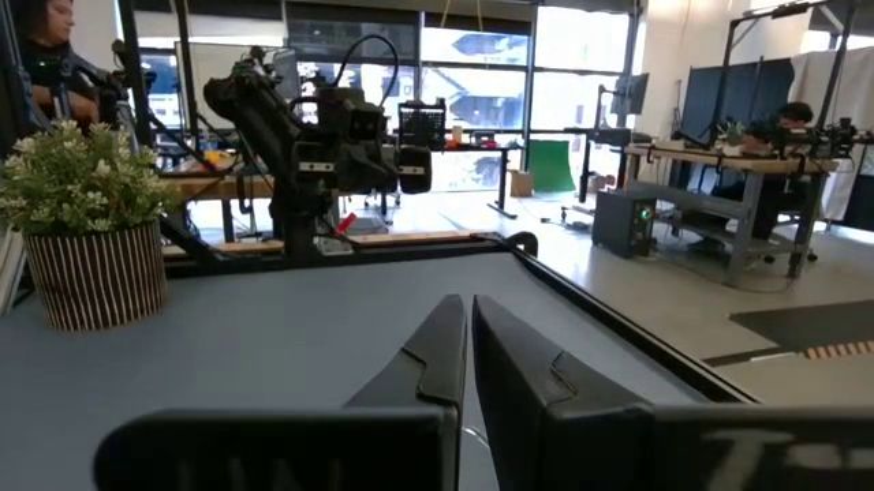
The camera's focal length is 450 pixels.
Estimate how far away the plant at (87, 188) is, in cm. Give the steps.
Real size ≈ 10.6 cm
Endpoints: (87, 135), (87, 232)
Apparent size = 232 - 135 = 97 px
Distance from the camera = focal length × real size / apparent size = 450 × 10.6 / 97 = 49.2 cm
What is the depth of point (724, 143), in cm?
284.7
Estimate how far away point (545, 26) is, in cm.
457.7
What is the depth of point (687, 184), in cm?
330.6
